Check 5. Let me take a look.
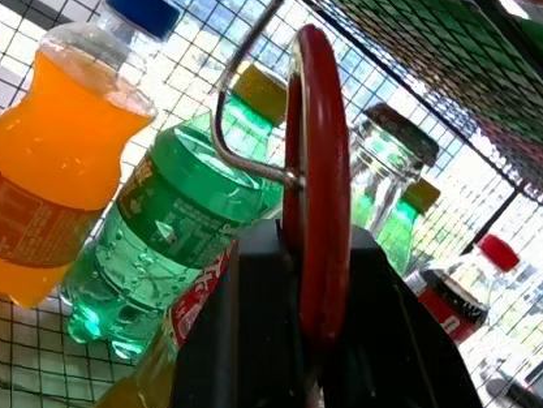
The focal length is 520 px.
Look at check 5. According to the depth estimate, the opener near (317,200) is six centimetres from the camera.
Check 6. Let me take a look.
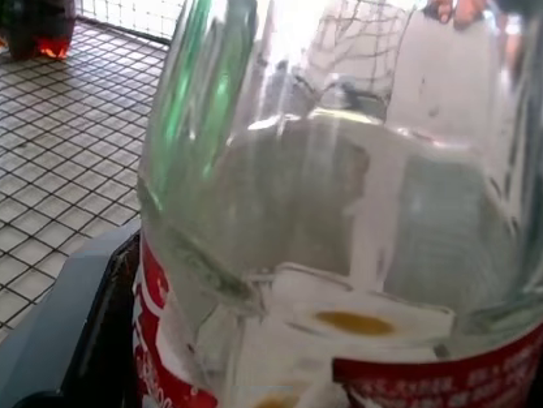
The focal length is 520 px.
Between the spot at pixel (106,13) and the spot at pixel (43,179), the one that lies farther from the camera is the spot at pixel (106,13).
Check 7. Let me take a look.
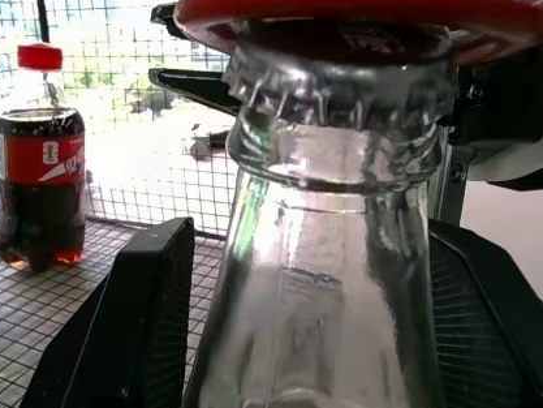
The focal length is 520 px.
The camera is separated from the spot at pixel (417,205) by eight centimetres.
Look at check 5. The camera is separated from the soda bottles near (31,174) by twenty-two centimetres.
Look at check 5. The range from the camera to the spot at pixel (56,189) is twenty-two centimetres.
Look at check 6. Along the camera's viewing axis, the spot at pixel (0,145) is twenty-six centimetres out.
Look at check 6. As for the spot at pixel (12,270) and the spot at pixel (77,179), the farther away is the spot at pixel (77,179).
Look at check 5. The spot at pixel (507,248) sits thirty-nine centimetres from the camera.
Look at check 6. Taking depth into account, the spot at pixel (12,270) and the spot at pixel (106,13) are thirty-one centimetres apart.
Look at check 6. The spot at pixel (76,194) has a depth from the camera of twenty-four centimetres.
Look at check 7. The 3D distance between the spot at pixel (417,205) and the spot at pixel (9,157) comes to thirty-four centimetres.
